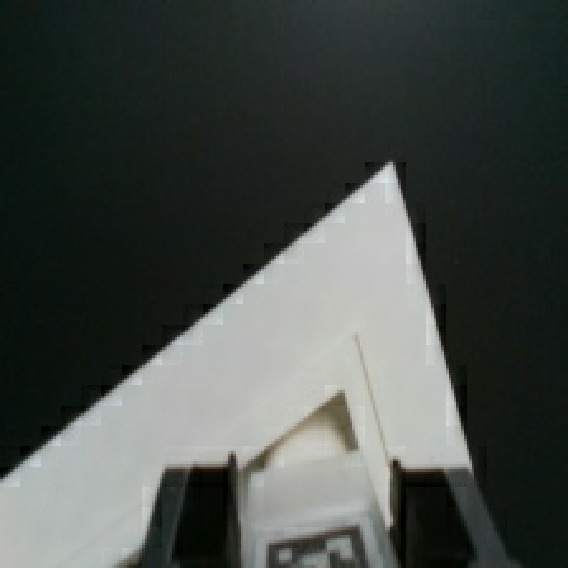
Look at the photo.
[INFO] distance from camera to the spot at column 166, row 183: 13.9 centimetres
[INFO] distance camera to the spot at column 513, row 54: 13.3 centimetres
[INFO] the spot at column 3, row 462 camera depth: 14.6 centimetres
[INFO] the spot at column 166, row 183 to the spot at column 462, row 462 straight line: 10.5 centimetres
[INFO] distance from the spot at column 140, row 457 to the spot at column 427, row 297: 8.3 centimetres
